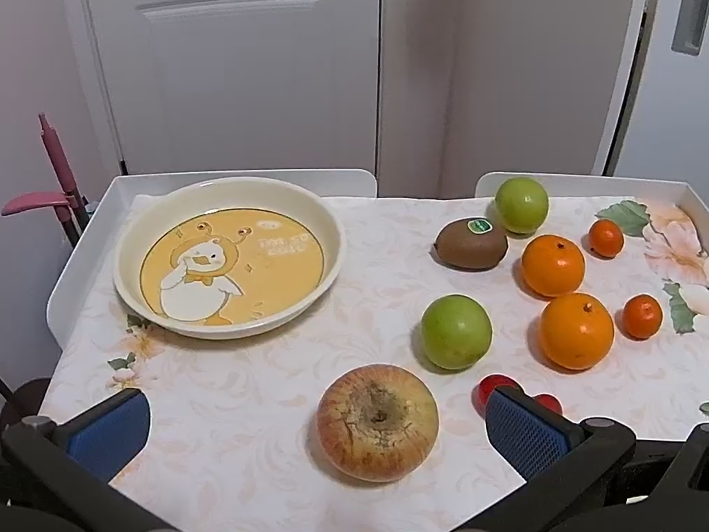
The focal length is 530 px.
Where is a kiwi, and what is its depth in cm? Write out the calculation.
Location: (466, 241)
Edge pixels: (471, 218), (471, 269)
Size in the image = 269 - 218 = 51 px
Actual size ≈ 4.5 cm
Distance = focal length × actual size / size in the image = 530 × 4.5 / 51 = 46.8 cm
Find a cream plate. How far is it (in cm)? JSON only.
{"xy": [217, 264], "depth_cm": 46.3}
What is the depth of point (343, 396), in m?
0.297
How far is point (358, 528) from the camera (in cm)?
29.3
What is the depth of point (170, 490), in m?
0.311
